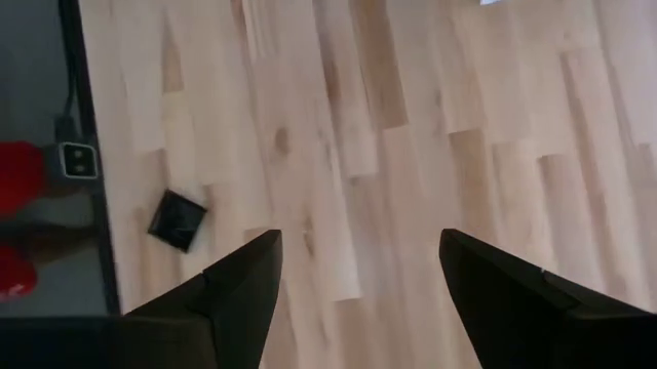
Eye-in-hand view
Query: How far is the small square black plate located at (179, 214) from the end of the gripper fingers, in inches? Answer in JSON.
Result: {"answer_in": 14.3}
